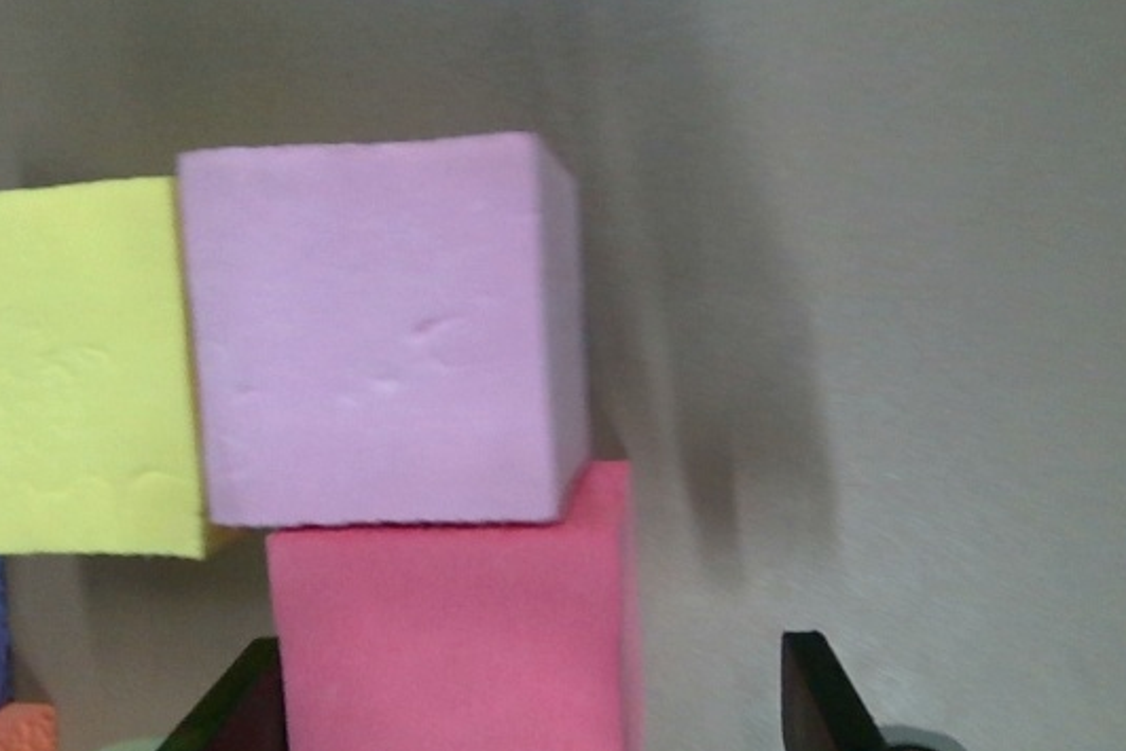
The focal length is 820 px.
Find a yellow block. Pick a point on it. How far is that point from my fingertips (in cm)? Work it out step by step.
Where the fingertips would meet: pixel (541, 644), depth: about 16.4 cm
Yellow block: pixel (51, 354), depth: about 13.8 cm
Forward = object depth - fingertip depth = 13.8 - 16.4 = -2.6 cm
Right of the fingertips: about -8.1 cm
Down from the fingertips: about -5.8 cm
Total distance = sqrt(forward^2 + right^2 + down^2) = sqrt((-2.6)^2 + (-8.1)^2 + (-5.8)^2) = 10.3 cm
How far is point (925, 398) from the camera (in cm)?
18.4
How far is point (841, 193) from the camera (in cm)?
18.3
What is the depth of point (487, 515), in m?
0.132
